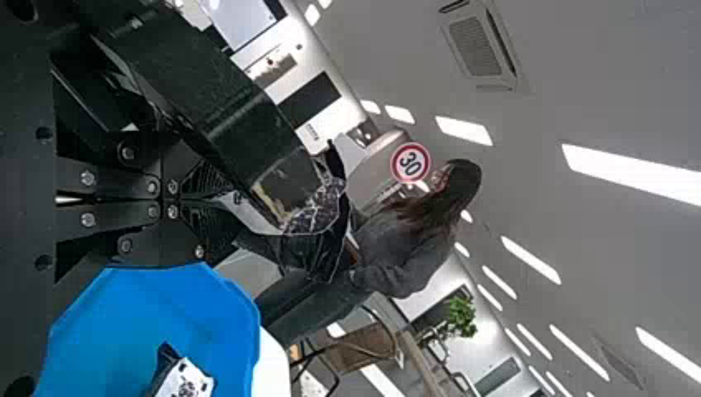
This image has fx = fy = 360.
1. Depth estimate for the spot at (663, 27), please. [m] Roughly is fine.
1.8 meters
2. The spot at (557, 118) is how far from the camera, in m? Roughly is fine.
2.8 meters
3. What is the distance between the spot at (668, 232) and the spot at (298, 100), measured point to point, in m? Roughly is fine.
6.0 meters
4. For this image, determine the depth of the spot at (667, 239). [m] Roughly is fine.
2.6 meters
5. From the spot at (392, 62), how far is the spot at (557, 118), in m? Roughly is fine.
2.6 meters
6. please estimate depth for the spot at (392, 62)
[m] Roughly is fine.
4.9 meters
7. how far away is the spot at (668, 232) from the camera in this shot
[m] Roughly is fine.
2.6 meters
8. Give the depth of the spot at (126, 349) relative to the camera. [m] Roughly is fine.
0.4 meters
